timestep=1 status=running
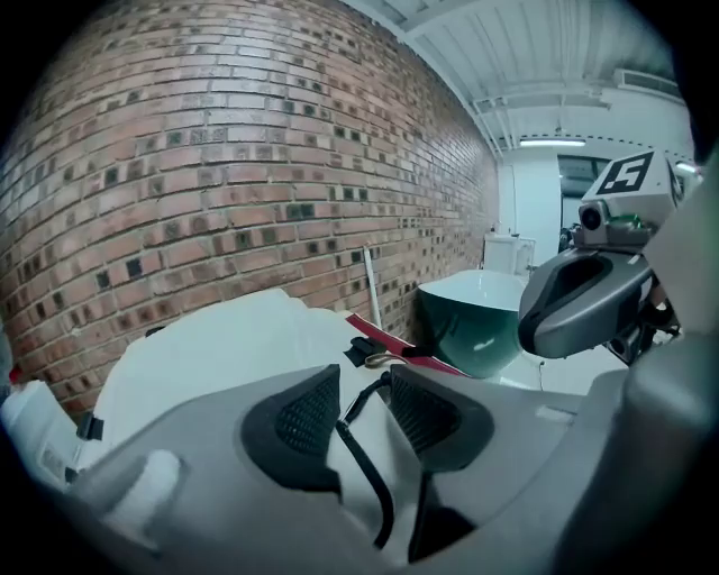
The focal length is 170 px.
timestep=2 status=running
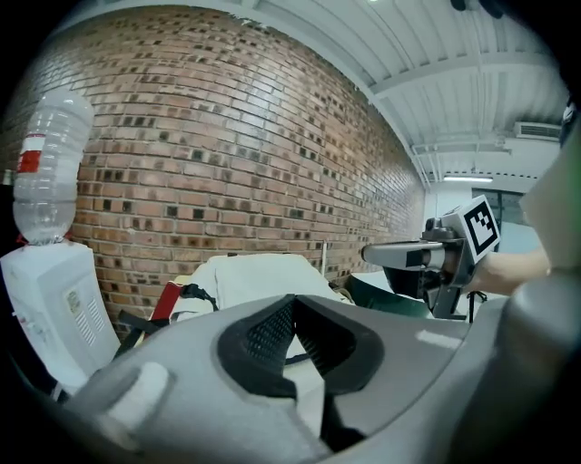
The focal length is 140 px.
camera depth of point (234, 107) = 19 inches
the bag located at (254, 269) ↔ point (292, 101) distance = 36 inches
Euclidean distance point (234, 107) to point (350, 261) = 52 inches
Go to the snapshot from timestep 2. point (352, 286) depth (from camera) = 42 inches
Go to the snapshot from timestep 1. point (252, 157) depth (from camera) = 14 inches
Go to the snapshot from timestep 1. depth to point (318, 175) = 19 inches
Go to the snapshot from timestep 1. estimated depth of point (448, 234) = 48 inches
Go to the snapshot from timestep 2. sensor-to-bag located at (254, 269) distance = 13 inches
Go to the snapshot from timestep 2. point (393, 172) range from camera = 57 inches
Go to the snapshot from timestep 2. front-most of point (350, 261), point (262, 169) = Point (262, 169)
